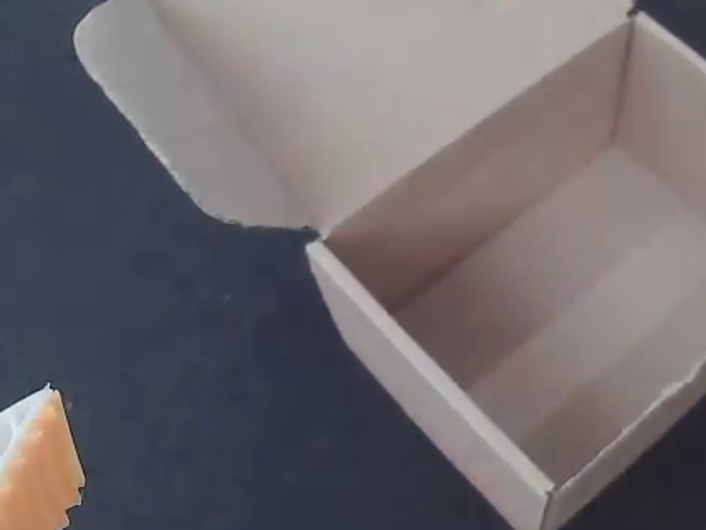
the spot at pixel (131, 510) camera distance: 15 inches
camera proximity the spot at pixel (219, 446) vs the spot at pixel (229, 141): The spot at pixel (229, 141)
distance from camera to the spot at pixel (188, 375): 16 inches
